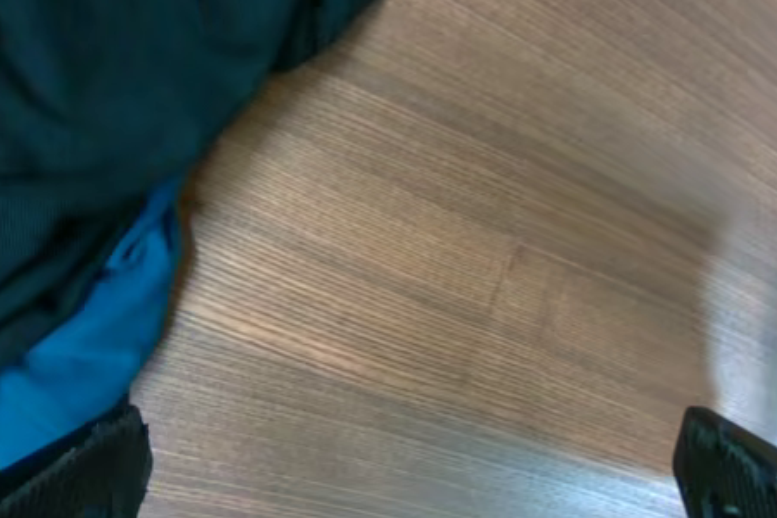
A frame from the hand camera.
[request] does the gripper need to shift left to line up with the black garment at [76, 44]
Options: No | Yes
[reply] Yes
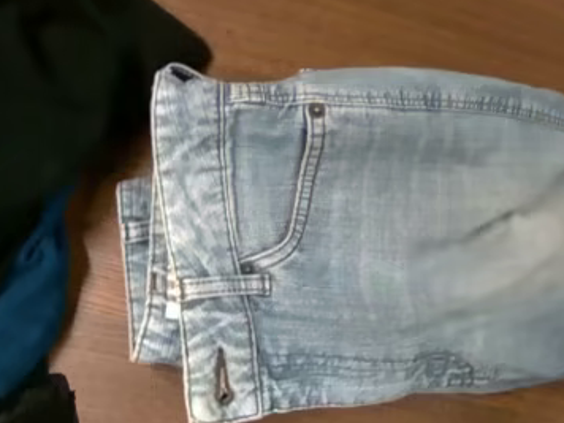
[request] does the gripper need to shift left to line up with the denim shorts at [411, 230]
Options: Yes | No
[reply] No
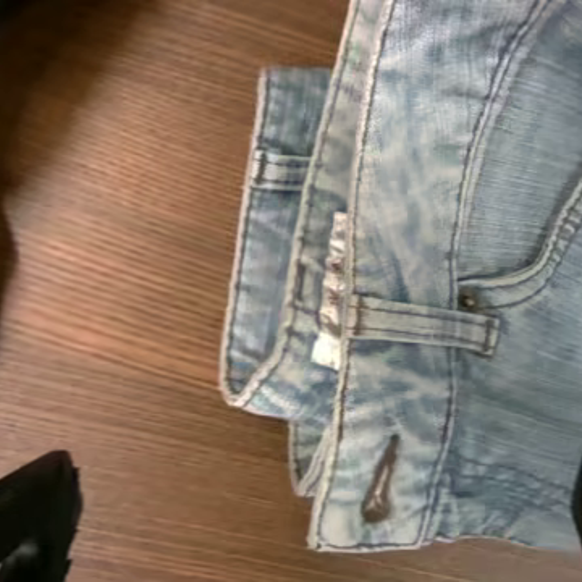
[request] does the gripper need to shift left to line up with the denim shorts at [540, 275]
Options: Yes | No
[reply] No
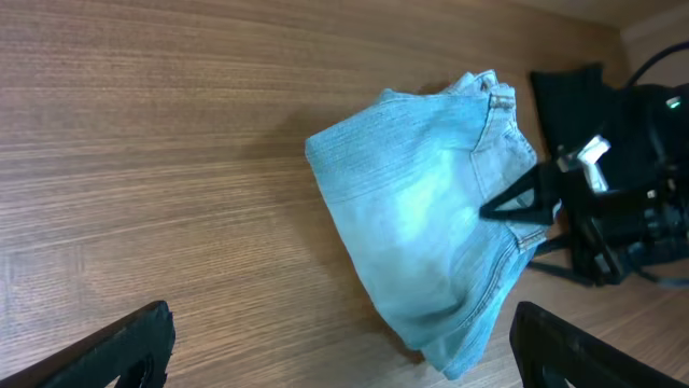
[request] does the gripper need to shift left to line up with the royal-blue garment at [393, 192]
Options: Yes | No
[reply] No
